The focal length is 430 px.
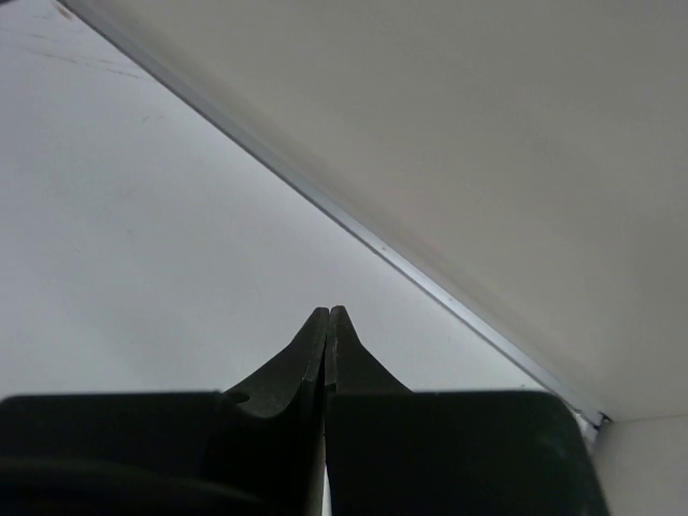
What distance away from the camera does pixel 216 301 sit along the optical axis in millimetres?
548

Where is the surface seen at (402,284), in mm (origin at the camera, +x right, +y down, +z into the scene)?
(84, 35, 638)

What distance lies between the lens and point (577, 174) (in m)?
0.422

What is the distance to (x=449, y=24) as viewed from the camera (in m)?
0.395

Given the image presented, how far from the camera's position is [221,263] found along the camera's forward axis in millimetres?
571

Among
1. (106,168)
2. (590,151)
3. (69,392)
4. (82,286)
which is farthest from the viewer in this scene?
(106,168)

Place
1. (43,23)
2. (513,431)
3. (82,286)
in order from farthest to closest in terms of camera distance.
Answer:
(43,23), (82,286), (513,431)

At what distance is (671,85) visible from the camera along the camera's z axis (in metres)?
0.328

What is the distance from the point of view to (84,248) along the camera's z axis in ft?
1.736

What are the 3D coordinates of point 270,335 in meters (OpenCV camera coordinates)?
(-0.098, 0.097, 0.549)

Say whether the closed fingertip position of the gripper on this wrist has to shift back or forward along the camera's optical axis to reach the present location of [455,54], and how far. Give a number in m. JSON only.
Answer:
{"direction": "forward", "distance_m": 0.262}

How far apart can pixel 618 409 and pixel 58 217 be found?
830 mm

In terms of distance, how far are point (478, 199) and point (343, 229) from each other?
214 millimetres

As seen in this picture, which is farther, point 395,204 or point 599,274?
point 395,204

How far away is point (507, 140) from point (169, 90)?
0.522 metres

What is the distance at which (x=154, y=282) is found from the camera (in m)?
0.537

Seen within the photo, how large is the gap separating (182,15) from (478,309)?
613 millimetres

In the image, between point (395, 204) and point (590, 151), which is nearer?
point (590, 151)

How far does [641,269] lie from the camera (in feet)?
1.484

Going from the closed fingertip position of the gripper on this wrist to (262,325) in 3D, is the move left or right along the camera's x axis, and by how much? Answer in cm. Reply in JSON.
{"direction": "left", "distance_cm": 10.3}

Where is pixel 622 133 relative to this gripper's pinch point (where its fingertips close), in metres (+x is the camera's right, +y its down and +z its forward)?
(0.250, -0.132, 0.222)

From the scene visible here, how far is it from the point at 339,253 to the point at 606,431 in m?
0.494

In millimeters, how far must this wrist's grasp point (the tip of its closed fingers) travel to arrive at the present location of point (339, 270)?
468

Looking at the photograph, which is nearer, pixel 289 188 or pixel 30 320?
pixel 30 320

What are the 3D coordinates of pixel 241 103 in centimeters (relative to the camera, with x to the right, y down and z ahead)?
(-16.4, -24.6, 66.1)

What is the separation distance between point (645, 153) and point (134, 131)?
0.632 meters

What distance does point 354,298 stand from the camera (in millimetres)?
605
